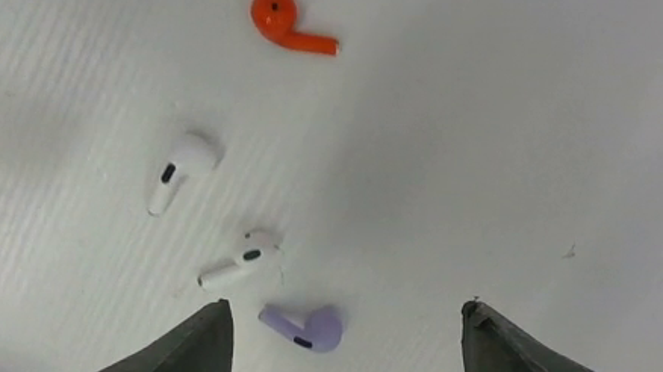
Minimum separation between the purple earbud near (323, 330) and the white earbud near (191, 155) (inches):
2.1
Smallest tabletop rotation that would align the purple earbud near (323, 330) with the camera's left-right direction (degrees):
4
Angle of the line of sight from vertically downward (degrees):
13
